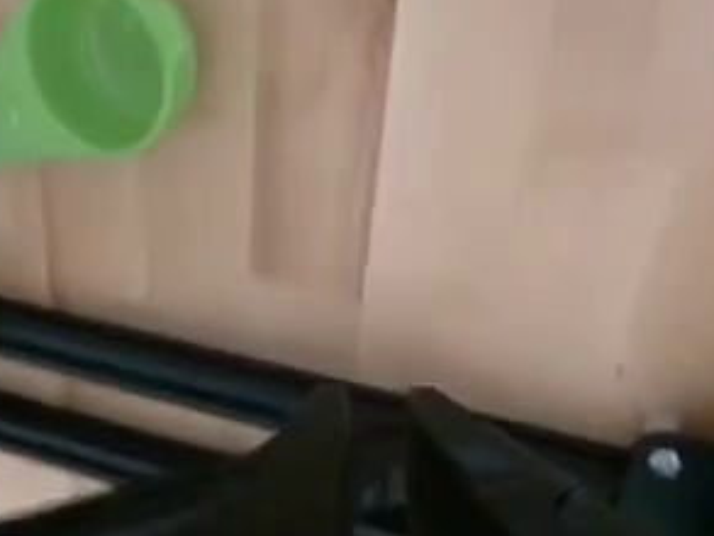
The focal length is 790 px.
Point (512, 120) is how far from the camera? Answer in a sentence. The image puts point (512, 120) at a depth of 254 mm.
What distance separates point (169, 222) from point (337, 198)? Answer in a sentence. The segment joining point (169, 222) and point (337, 198) has a length of 71 mm.
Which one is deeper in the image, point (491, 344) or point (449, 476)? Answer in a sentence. Between point (449, 476) and point (491, 344), the more distant from the lens is point (491, 344).
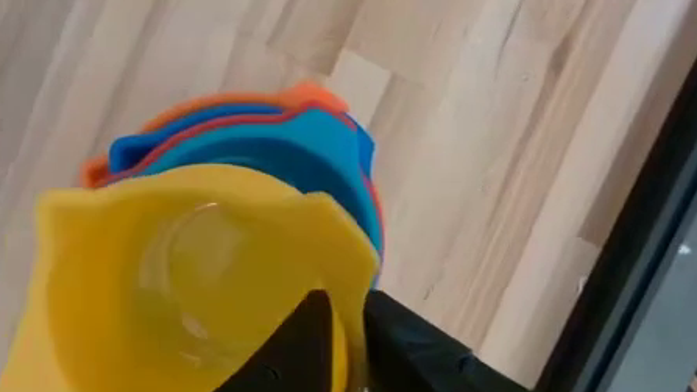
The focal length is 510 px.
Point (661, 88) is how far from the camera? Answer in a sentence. The image puts point (661, 88) at a depth of 248 mm.
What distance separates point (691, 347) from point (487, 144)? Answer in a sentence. The segment joining point (691, 347) and point (487, 144) has a length of 150 mm.
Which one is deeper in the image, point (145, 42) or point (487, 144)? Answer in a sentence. Between point (487, 144) and point (145, 42), the more distant from the lens is point (487, 144).
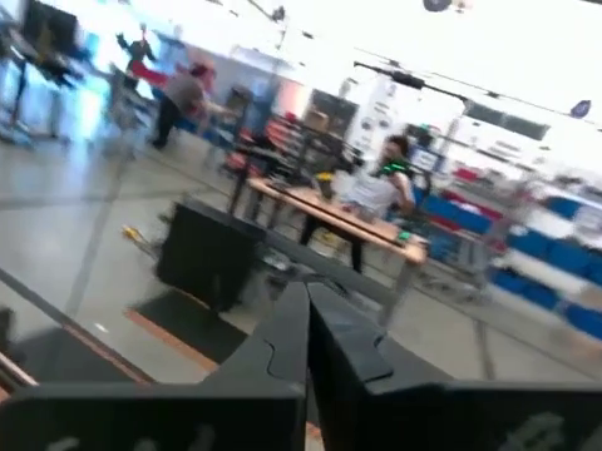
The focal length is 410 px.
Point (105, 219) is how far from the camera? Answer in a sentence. The image puts point (105, 219) at a depth of 3231 mm.
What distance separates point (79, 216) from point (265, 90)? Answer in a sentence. The segment joining point (79, 216) and point (265, 90) has a length of 1813 mm.
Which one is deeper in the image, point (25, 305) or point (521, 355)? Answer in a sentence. Between point (521, 355) and point (25, 305), the more distant from the lens is point (521, 355).
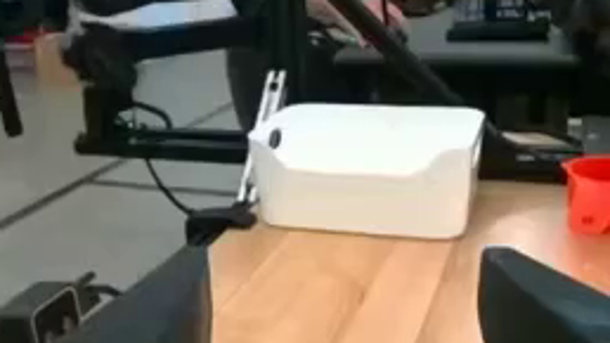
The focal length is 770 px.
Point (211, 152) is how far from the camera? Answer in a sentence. The image puts point (211, 152) at a depth of 883 mm.
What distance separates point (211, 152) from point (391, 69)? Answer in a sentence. The segment joining point (211, 152) and point (391, 69) has a length of 225 mm.
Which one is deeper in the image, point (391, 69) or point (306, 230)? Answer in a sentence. Between point (306, 230) and point (391, 69), the more distant from the lens is point (391, 69).
